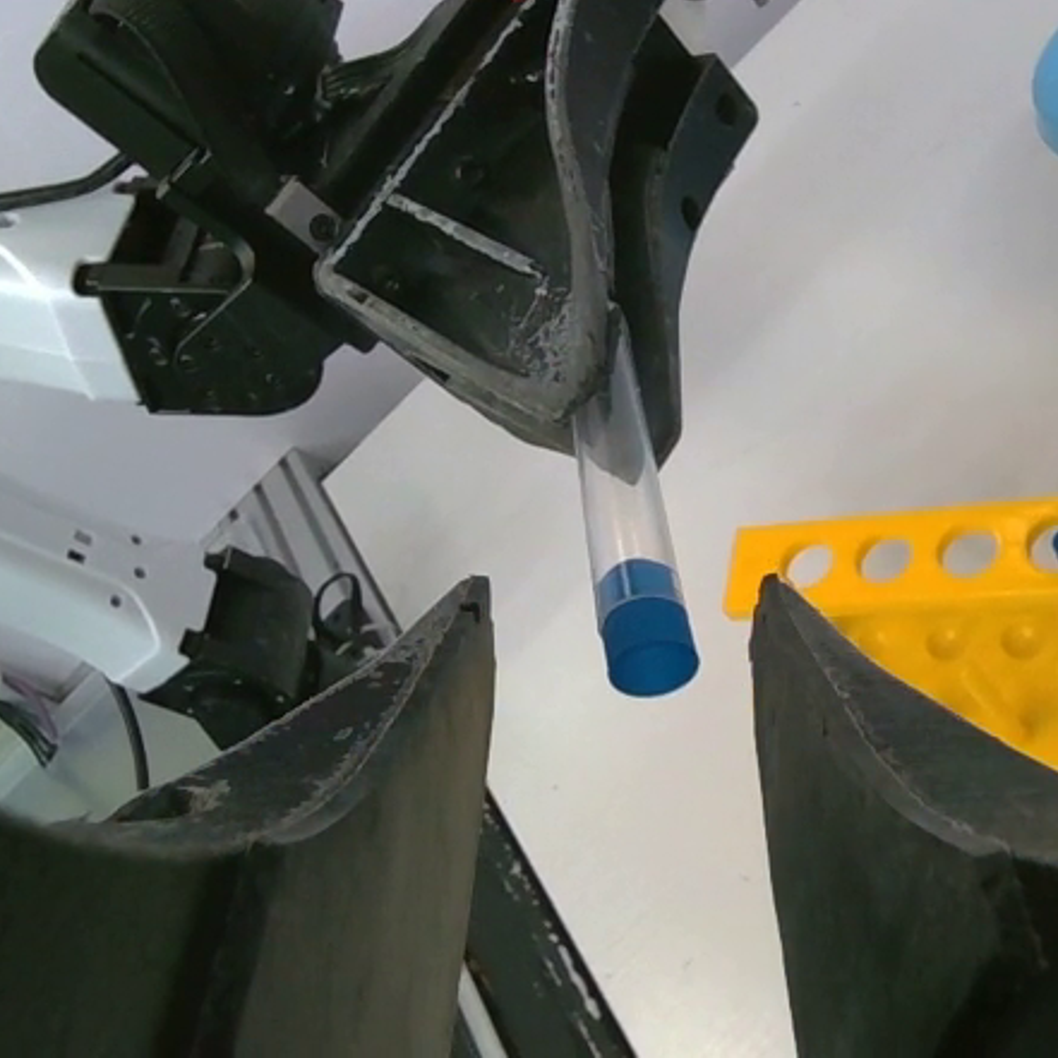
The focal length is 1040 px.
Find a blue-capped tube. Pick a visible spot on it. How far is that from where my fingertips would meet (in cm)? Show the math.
Where the fingertips would meet: at (624, 600), depth: about 14.9 cm
Blue-capped tube: at (644, 620), depth: about 13.9 cm
Forward = object depth - fingertip depth = 13.9 - 14.9 = -1.0 cm
Right of the fingertips: about 0.3 cm
Down from the fingertips: about 0.2 cm
Distance = sqrt(forward^2 + right^2 + down^2) = sqrt((-1.0)^2 + 0.3^2 + 0.2^2) = 1.1 cm
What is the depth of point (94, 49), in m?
0.254
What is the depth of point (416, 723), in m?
0.092
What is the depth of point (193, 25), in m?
0.255
